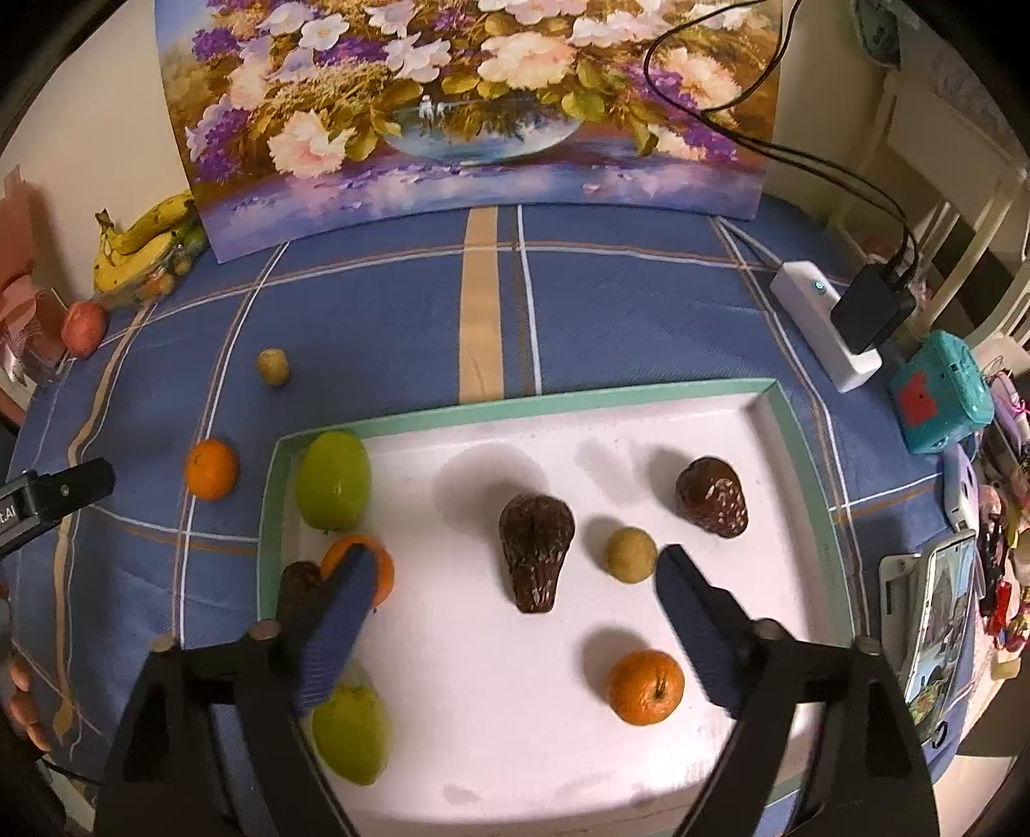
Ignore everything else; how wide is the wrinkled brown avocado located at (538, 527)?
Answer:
Around 2.7 cm.
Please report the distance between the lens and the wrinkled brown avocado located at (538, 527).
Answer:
Around 16.2 cm.
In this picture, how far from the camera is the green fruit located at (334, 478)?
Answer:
Around 16.9 cm.
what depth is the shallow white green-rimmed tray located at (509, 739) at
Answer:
Around 14.7 cm.
